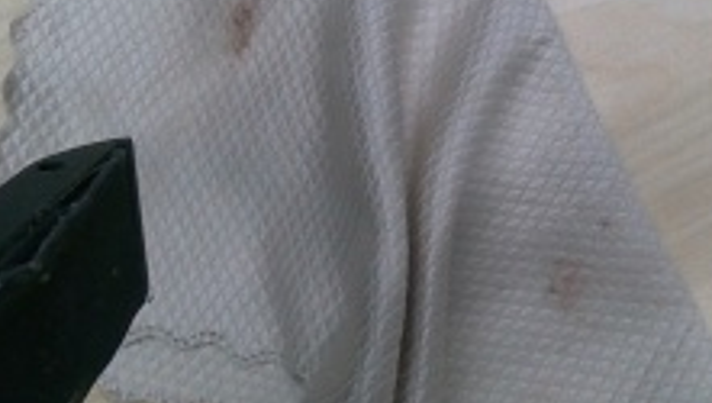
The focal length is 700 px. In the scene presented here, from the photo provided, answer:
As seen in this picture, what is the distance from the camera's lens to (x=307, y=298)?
0.16 metres

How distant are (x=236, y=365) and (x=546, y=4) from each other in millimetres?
107

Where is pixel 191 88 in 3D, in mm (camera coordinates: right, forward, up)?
(-39, 171, 28)

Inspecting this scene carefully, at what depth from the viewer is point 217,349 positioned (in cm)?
16.3

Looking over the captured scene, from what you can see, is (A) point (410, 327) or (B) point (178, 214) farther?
(B) point (178, 214)

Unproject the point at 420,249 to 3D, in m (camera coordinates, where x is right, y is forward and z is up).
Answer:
(0.013, 0.142, -0.009)

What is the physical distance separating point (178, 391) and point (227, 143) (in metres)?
0.06

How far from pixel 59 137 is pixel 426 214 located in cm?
9.4

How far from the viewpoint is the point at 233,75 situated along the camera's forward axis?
16.9 centimetres

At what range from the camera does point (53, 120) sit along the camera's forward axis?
0.17 metres

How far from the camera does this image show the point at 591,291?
0.15 metres

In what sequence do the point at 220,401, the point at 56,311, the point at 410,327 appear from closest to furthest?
the point at 56,311
the point at 410,327
the point at 220,401

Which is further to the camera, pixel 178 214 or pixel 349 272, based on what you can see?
pixel 178 214

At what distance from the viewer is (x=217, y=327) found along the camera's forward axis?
164 mm

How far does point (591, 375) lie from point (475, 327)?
27mm

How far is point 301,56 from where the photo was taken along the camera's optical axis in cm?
16.7

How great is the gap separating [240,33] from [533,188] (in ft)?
0.26

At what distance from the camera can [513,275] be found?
15.4 centimetres

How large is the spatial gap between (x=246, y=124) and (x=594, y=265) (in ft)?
0.28

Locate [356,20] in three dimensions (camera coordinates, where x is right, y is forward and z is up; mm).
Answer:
(0, 154, 40)

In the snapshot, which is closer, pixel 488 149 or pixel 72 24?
pixel 488 149

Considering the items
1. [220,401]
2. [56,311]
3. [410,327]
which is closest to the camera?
[56,311]

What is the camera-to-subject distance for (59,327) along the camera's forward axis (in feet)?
0.25
